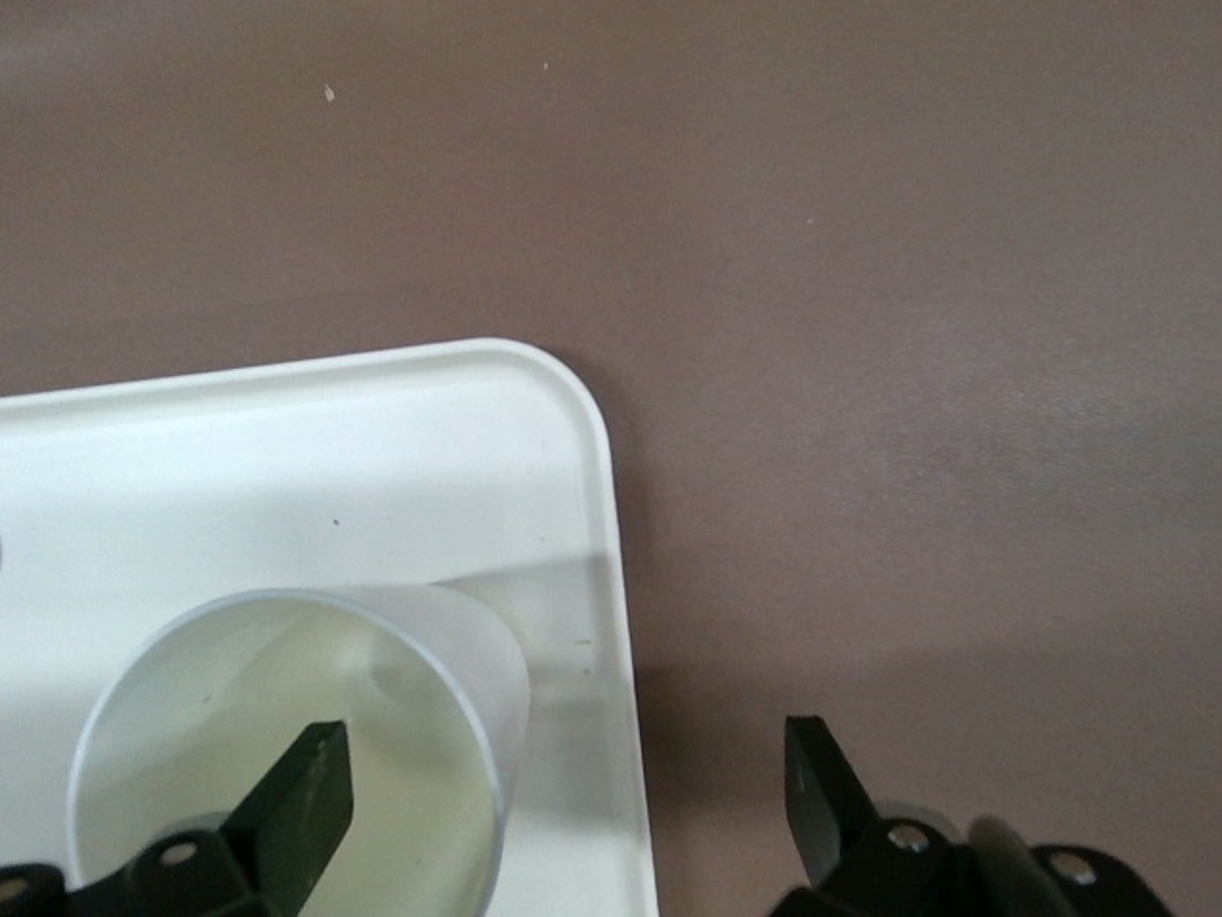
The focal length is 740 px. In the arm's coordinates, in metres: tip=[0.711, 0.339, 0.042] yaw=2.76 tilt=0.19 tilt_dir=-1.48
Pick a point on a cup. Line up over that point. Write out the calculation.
Cup: pixel (149, 782)
Spot straight below the gripper: (587, 686)
Gap right in the image ≈ -0.080 m
Gap up in the image ≈ -0.004 m
Image right, in the arm's axes = (cos(yaw), sin(yaw)) = (cos(2.76), sin(2.76)) = (-0.928, 0.372)
Image up, in the arm's axes = (-sin(yaw), cos(yaw)) = (-0.372, -0.928)
Move = gap right * image right + gap up * image up = -0.080 * (-0.928, 0.372) + (-0.004) * (-0.372, -0.928) = (0.076, -0.026) m
Target = tip + move = (0.711, 0.339) + (0.076, -0.026) = (0.787, 0.313) m
Length of the move = sqrt(0.076^2 + (-0.026)^2) = 0.080 m
Lined up already (within 0.02 m)? 0.080 >= 0.02, so no
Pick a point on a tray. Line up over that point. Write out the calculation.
Tray: pixel (443, 463)
Spot straight below the gripper: (587, 686)
Gap right in the image ≈ -0.040 m
Gap up in the image ≈ 0.062 m
Image right, in the arm's axes = (cos(yaw), sin(yaw)) = (cos(2.76), sin(2.76)) = (-0.928, 0.372)
Image up, in the arm's axes = (-sin(yaw), cos(yaw)) = (-0.372, -0.928)
Move = gap right * image right + gap up * image up = -0.040 * (-0.928, 0.372) + 0.062 * (-0.372, -0.928) = (0.014, -0.072) m
Target = tip + move = (0.711, 0.339) + (0.014, -0.072) = (0.725, 0.267) m
Length of the move = sqrt(0.014^2 + (-0.072)^2) = 0.073 m
Lined up already (within 0.02 m)? 0.073 >= 0.02, so no
